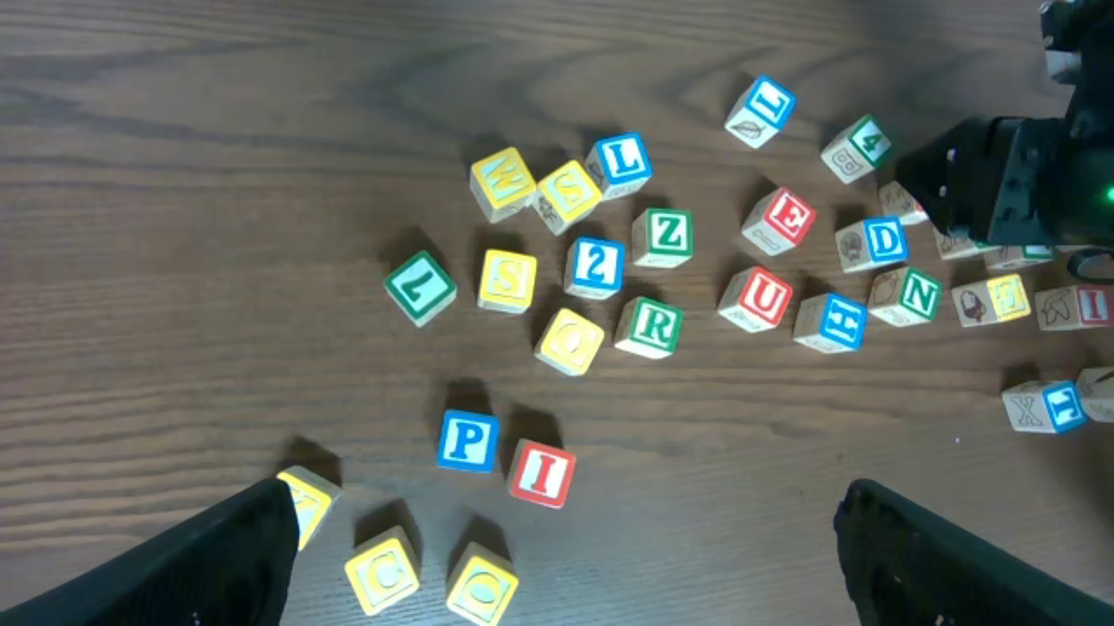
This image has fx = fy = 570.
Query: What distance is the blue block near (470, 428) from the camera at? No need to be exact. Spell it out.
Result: thirty-one centimetres
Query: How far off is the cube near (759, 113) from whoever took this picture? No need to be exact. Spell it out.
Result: thirty-eight centimetres
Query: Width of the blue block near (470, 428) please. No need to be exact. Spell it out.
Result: three centimetres
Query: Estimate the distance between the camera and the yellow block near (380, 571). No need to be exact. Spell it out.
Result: twenty-nine centimetres
